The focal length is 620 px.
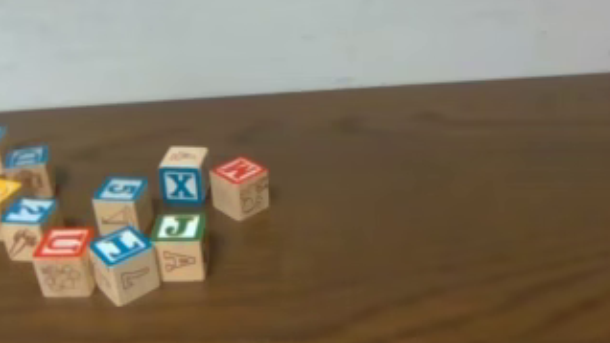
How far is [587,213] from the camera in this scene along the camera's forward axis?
0.425 m

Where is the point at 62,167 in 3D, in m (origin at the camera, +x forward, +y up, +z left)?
(0.502, 0.003, 0.201)

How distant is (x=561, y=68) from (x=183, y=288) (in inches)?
18.05

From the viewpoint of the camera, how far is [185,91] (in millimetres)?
614

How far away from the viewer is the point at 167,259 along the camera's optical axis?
14.25 inches

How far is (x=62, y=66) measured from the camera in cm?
58.8

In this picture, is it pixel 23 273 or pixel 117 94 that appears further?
pixel 117 94

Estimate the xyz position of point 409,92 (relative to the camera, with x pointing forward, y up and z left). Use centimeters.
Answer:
(61.2, 7.6, -10.0)

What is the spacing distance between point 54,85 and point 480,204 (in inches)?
16.27

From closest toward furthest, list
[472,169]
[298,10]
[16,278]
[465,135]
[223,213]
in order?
[16,278]
[223,213]
[472,169]
[465,135]
[298,10]

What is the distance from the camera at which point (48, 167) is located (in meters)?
0.450

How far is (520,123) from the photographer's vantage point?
0.544 metres

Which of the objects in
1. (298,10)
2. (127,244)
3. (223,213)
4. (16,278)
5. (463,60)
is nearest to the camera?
(127,244)

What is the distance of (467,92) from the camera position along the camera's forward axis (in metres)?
0.606

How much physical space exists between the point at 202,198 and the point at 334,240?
103mm

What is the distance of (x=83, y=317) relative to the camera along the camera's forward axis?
1.146 feet

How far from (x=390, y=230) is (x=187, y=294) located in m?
0.140

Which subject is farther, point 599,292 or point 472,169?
point 472,169

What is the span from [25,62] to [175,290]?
337mm

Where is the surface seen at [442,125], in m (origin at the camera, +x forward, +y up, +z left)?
(0.546, 0.039, -0.117)

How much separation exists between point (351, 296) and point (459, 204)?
0.407ft

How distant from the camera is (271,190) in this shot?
0.463 meters

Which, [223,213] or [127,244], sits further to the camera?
[223,213]
